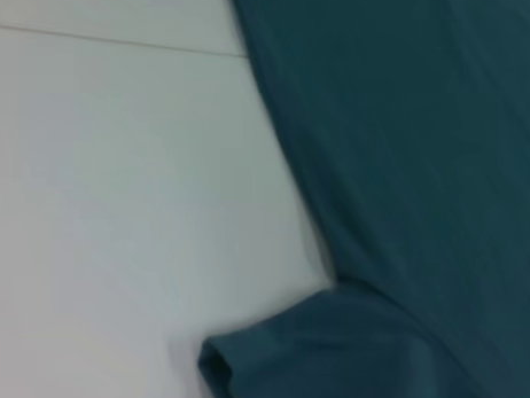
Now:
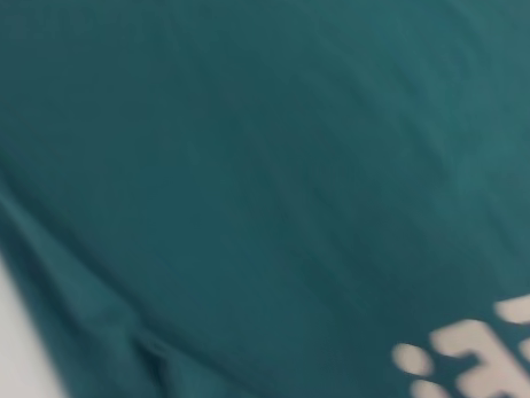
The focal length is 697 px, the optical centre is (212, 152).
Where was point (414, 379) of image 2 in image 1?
out of view
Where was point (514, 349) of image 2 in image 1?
out of view
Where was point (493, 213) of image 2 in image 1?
out of view
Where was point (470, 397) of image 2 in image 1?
out of view
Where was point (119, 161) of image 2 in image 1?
[423, 117]
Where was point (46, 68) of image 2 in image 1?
[354, 27]
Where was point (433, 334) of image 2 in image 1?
out of view
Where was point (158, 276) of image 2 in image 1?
[469, 217]
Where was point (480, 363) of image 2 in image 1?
out of view
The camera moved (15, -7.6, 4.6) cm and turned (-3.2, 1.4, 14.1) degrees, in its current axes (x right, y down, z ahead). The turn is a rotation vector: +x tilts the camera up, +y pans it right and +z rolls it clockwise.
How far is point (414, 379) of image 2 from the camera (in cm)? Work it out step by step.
In image 1: out of view, so can't triangulate
Depth by eye ~ 30.5 cm
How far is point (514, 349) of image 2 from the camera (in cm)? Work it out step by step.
In image 1: out of view, so can't triangulate
Depth by eye ~ 32.3 cm
